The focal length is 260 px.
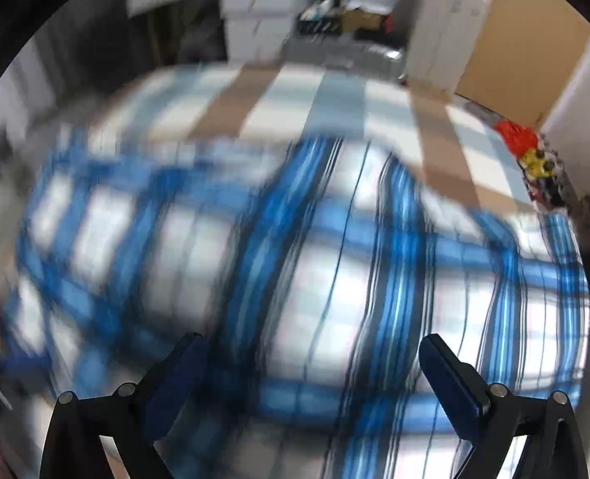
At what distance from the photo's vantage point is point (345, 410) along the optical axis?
4.62 inches

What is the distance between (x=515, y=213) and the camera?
211mm

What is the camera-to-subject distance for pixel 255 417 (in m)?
0.116

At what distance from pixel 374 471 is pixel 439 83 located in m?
1.309

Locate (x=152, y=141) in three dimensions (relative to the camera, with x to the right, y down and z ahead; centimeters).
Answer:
(-16.8, -11.8, 25.1)

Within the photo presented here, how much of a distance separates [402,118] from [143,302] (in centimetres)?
33.3

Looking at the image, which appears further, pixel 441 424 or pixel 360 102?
pixel 360 102

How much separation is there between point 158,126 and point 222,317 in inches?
10.33

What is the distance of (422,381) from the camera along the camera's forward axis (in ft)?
0.396

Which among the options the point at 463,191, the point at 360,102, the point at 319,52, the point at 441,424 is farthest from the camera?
the point at 319,52

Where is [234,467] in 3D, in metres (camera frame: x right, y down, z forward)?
(-0.038, 0.129, 0.100)

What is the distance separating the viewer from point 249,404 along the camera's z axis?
0.119m

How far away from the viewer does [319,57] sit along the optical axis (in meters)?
0.773

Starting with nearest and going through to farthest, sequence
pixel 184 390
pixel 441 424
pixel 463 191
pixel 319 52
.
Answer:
pixel 184 390
pixel 441 424
pixel 463 191
pixel 319 52

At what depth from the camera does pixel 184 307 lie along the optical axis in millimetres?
143

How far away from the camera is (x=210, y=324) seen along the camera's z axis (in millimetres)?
138

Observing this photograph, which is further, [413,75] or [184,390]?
[413,75]

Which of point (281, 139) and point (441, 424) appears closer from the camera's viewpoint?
point (441, 424)

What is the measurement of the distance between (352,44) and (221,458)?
1.044 m

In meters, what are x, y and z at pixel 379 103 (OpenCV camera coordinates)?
(0.108, -0.184, 0.292)

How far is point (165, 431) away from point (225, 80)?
398 millimetres

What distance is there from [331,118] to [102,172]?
0.258 meters

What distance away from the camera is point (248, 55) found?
1.007 meters
